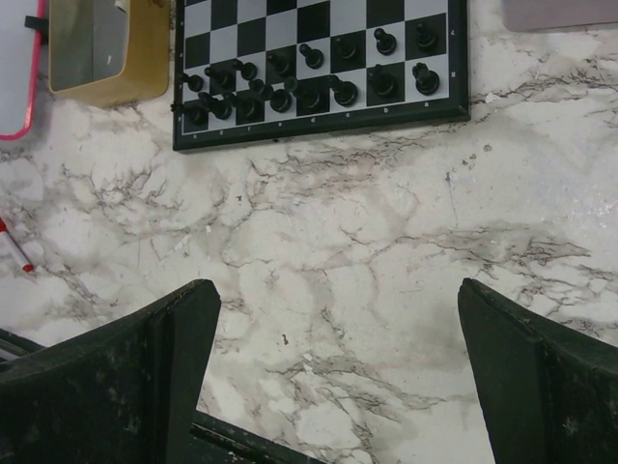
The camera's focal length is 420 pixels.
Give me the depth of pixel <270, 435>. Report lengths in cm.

37.9

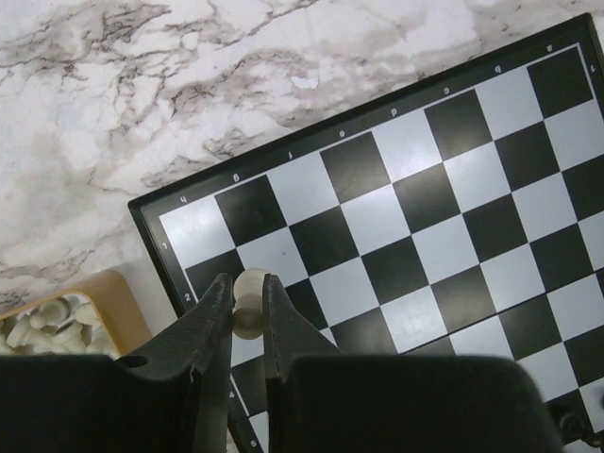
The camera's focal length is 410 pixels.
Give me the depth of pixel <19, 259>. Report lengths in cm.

23.1

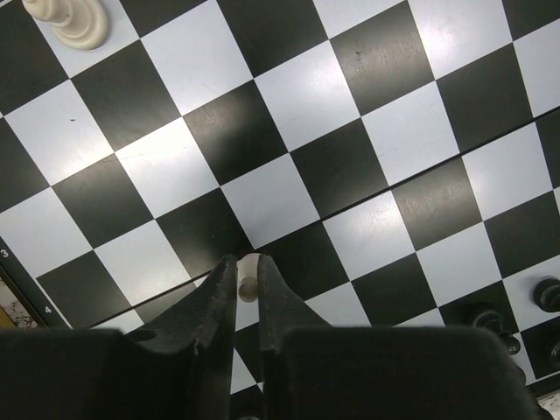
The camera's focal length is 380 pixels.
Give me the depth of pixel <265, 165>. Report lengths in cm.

15.6

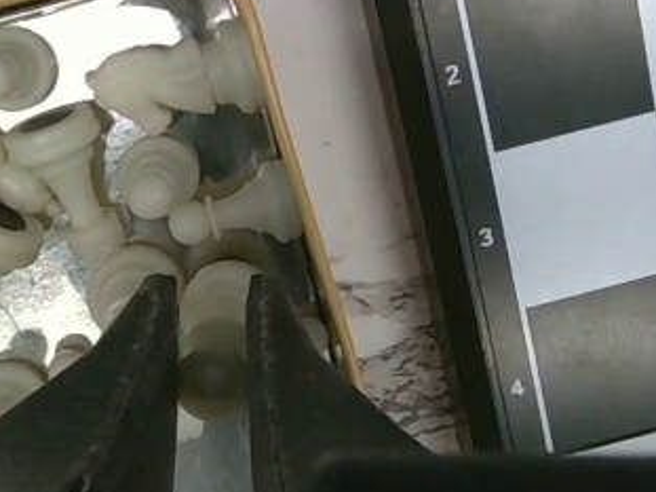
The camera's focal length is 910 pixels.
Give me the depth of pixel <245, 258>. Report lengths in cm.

18.1

